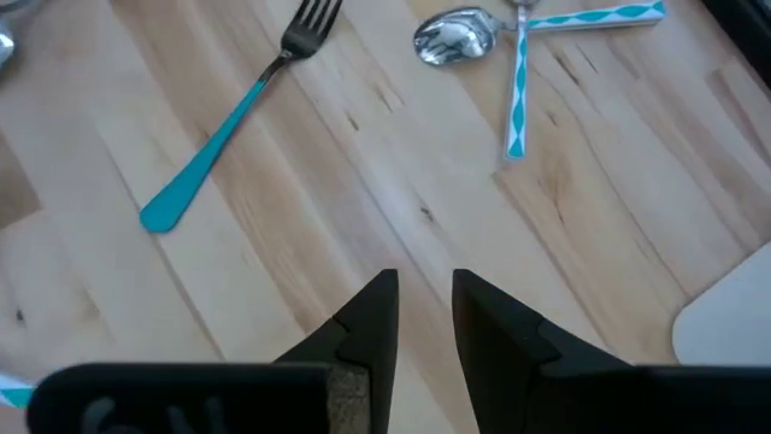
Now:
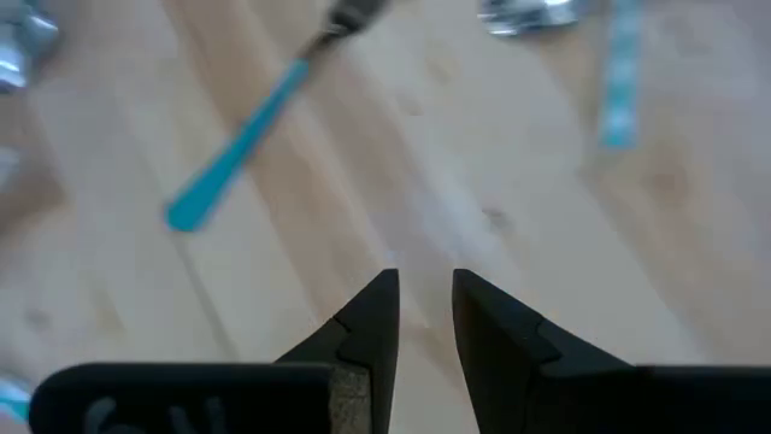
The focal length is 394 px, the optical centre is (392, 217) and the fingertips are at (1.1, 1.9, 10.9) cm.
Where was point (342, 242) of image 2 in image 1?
[302, 238]
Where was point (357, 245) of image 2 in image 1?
[315, 240]
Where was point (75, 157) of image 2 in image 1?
[45, 165]
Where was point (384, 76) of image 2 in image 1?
[332, 96]
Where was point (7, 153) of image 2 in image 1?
out of view
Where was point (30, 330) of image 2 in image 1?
[14, 326]
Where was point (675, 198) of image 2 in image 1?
[565, 199]
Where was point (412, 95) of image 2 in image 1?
[357, 112]
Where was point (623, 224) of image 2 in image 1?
[526, 219]
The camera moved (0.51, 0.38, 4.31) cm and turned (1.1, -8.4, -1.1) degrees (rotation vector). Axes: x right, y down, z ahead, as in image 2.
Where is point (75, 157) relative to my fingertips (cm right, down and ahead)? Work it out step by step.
In image 1: (45, 165)
Lens distortion: small
With the camera's turn undone = (45, 165) rotated by (-1.1, 8.4, 1.1) degrees = (138, 172)
Disparity in x = 138 - 75 = 63 px
Pixels from centre = 138 - 392 = -254 px
Depth = (focal length * move right - pixels from centre * move ahead) / disparity = (394 * 0.51 - (-254) * 4.31) / 63 = (200.94 - (-1094.74)) / 63 = 1295.68 / 63 = 20.6 cm
Right of the camera ≈ -16.9 cm
Down from the camera ≈ -3.2 cm
Offset = (right, down, depth) - fingertips = (-16.9, -3.2, 20.6) - (1.1, 1.9, 10.9) = (-18.0, -5.1, 9.7) cm
Between the fingers? no
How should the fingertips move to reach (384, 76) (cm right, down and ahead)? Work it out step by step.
In image 1: (332, 96)
Lens distortion: small
With the camera's turn undone = (332, 96) rotated by (-1.1, 8.4, 1.1) degrees = (393, 105)
Disparity in y = 105 - 76 = 29 px
Pixels from centre = 105 - 217 = -112 px
Depth = (focal length * move down - pixels from centre * move ahead) / disparity = (394 * 0.38 - (-112) * 4.31) / 29 = (149.72 - (-482.72)) / 29 = 632.44 / 29 = 21.8 cm
Right of the camera = (x - centre x) * depth / focal length = (384 - 392) * 21.8 / 394 = -0.4 cm
Down from the camera = (y - centre y) * depth / focal length = (76 - 217) * 21.8 / 394 = -7.8 cm
Offset = (right, down, depth) - fingertips = (-0.4, -7.8, 21.8) - (1.1, 1.9, 10.9) = (-1.5, -9.7, 10.9) cm
Between the fingers? no
